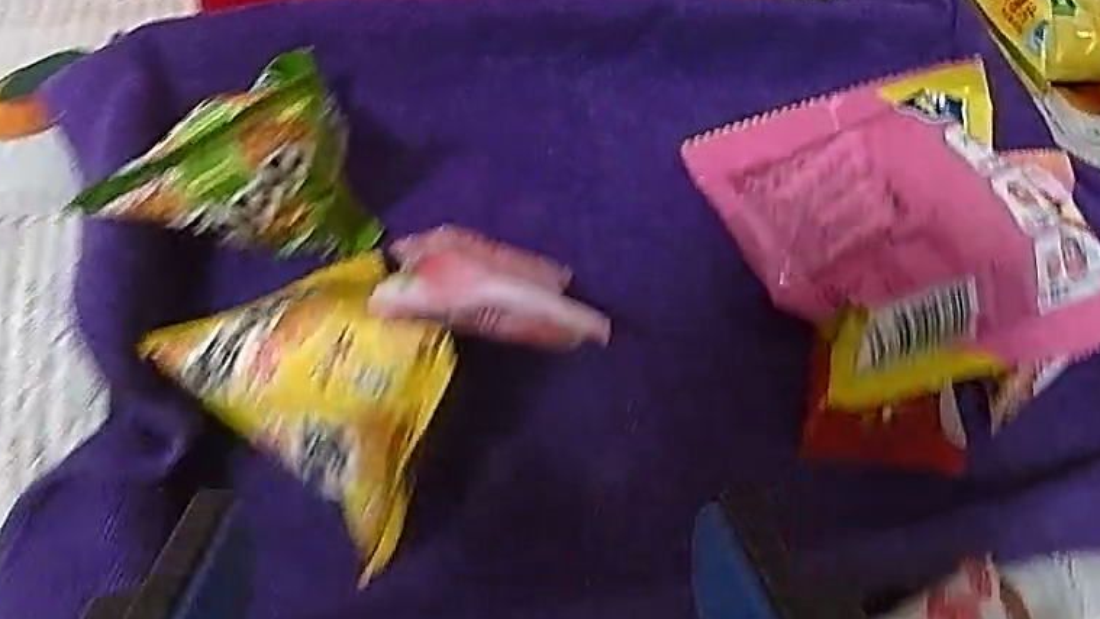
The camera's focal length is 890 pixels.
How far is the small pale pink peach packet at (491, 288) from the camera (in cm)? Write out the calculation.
Actual span ≈ 4.9 cm
Edge pixels: (397, 268), (599, 311)
Span in pixels = sqrt((599 - 397)^2 + (311 - 268)^2) = 207 px
Distance from the camera = focal length * actual span / span in pixels = 890 * 4.9 / 207 = 21.1 cm
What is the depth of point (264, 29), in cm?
27.8
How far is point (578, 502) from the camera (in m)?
0.228
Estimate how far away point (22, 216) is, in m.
0.269
